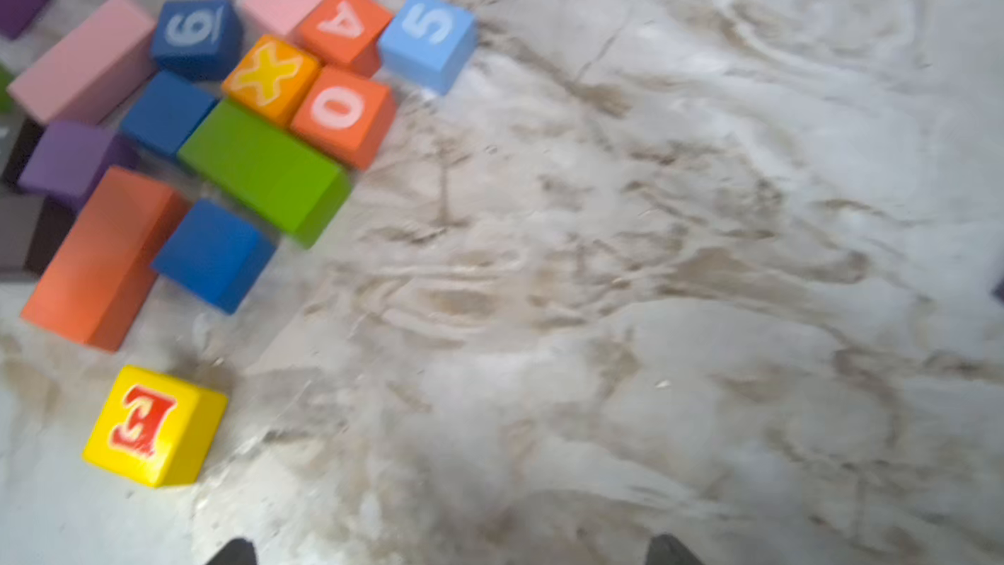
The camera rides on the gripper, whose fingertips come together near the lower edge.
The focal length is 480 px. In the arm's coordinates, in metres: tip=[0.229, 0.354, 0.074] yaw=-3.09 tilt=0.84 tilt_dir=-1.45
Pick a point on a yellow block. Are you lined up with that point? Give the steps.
Yellow block: pixel (158, 420)
Going straight down, the gripper lands at: (469, 537)
Error right in the image: about -0.095 m
Error up in the image: about 0.031 m
Image right, in the arm's axes = (cos(yaw), sin(yaw)) = (cos(-3.09), sin(-3.09)) = (-0.999, -0.052)
Image up, in the arm's axes = (-sin(yaw), cos(yaw)) = (0.052, -0.999)
Move = error right * image right + error up * image up = -0.095 * (-0.999, -0.052) + 0.031 * (0.052, -0.999) = (0.097, -0.026) m
New position = tip + move = (0.229, 0.354) + (0.097, -0.026) = (0.326, 0.328) m
Distance to move = sqrt(0.097^2 + (-0.026)^2) = 0.100 m
Lined up (within 0.02 m)? 0.100 >= 0.02, so no
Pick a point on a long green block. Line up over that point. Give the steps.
Long green block: pixel (262, 166)
Going straight down, the gripper lands at: (469, 537)
Error right in the image: about -0.075 m
Error up in the image: about 0.116 m
Image right, in the arm's axes = (cos(yaw), sin(yaw)) = (cos(-3.09), sin(-3.09)) = (-0.999, -0.052)
Image up, in the arm's axes = (-sin(yaw), cos(yaw)) = (0.052, -0.999)
Move = error right * image right + error up * image up = -0.075 * (-0.999, -0.052) + 0.116 * (0.052, -0.999) = (0.081, -0.112) m
New position = tip + move = (0.229, 0.354) + (0.081, -0.112) = (0.310, 0.242) m
Distance to move = sqrt(0.081^2 + (-0.112)^2) = 0.138 m
Lined up to begin with (within 0.02 m)? 0.138 >= 0.02, so no
